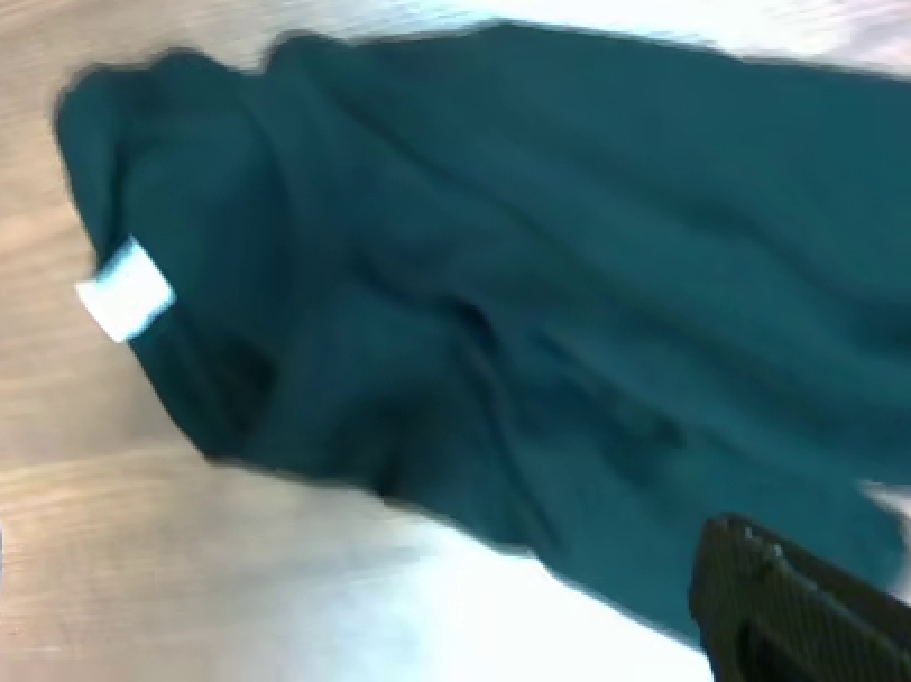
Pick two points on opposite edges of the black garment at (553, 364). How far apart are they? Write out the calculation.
Actual size: about 23.0 cm
Edge pixels: (528, 546), (600, 37)
Apparent size = sqrt((600 - 528)^2 + (546 - 37)^2) = 514 px
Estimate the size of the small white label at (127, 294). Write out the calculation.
Actual size: about 3.4 cm
Edge pixels: (103, 266), (151, 322)
Apparent size = sqrt((151 - 103)^2 + (322 - 266)^2) = 74 px
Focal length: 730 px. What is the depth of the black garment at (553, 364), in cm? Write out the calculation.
Depth = focal length * actual size / apparent size = 730 * 23.0 / 514 = 32.7 cm
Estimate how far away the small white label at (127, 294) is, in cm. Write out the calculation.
Depth = focal length * actual size / apparent size = 730 * 3.4 / 74 = 33.5 cm
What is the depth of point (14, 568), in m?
0.366
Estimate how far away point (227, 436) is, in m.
0.345
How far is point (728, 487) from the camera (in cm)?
32.9
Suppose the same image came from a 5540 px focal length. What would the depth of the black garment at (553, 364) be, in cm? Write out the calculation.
Depth = focal length * actual size / apparent size = 5540 * 23.0 / 514 = 247.9 cm
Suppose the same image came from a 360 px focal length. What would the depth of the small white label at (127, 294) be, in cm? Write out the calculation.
Depth = focal length * actual size / apparent size = 360 * 3.4 / 74 = 16.5 cm
